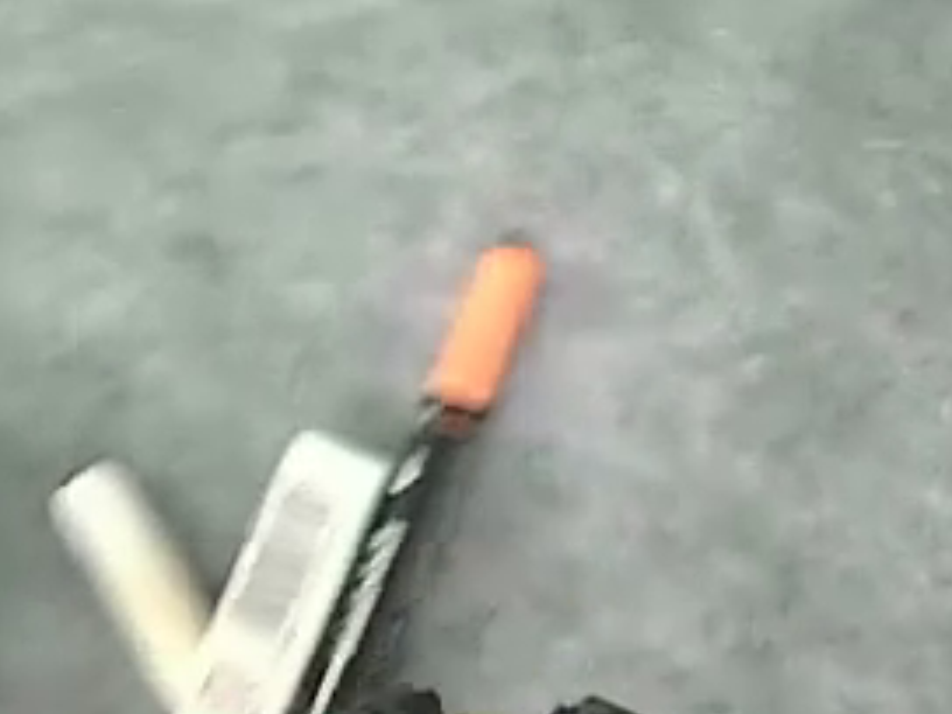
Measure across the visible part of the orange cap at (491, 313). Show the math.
Physical size ≈ 2.9 cm
Endpoints: (454, 403), (522, 242)
Size in the image = √((522 - 454)² + (403 - 242)²) = 175 px
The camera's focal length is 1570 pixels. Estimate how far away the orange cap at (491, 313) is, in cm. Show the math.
Depth = focal length × physical size / size in the image = 1570 × 2.9 / 175 = 26.0 cm
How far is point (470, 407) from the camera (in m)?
0.256
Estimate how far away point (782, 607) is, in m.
0.259
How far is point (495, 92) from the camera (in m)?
0.261
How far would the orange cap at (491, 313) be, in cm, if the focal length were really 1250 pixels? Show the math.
Depth = focal length × physical size / size in the image = 1250 × 2.9 / 175 = 20.7 cm
